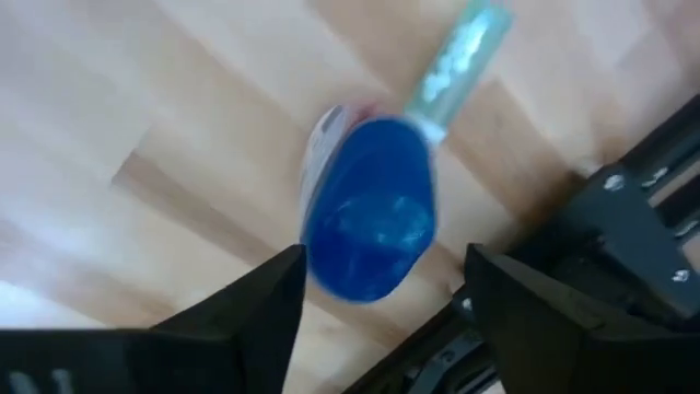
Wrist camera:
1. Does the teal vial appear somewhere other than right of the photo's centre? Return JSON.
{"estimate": "no"}
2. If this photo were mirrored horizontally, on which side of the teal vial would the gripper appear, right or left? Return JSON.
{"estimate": "right"}
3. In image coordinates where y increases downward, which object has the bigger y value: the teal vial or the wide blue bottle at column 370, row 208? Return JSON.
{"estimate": "the wide blue bottle"}
